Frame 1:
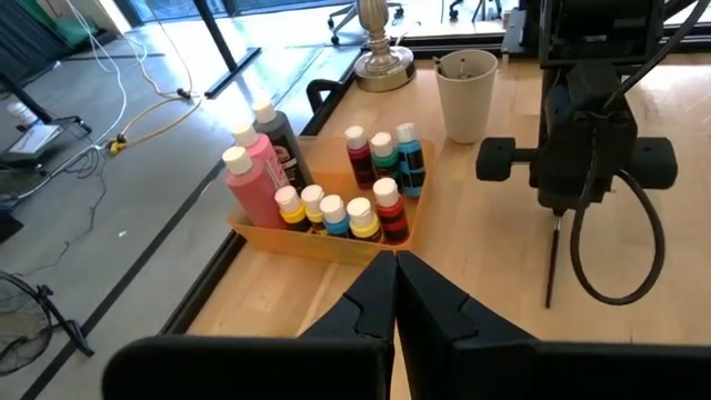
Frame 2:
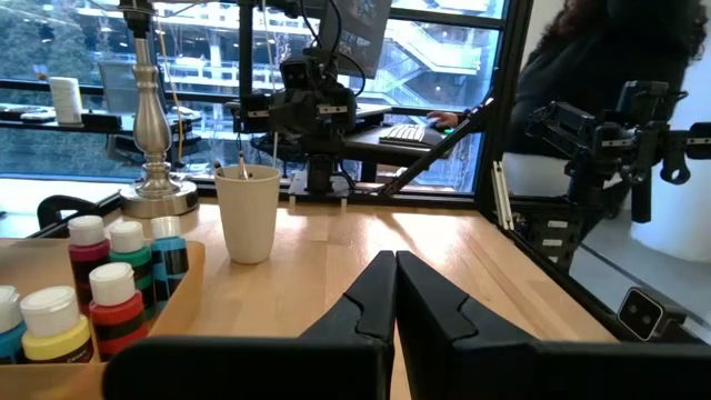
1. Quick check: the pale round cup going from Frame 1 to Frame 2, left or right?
left
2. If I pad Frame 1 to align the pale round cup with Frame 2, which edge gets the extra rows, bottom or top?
top
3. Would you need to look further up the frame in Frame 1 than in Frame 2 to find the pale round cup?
yes
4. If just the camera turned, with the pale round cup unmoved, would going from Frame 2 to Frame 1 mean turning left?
yes
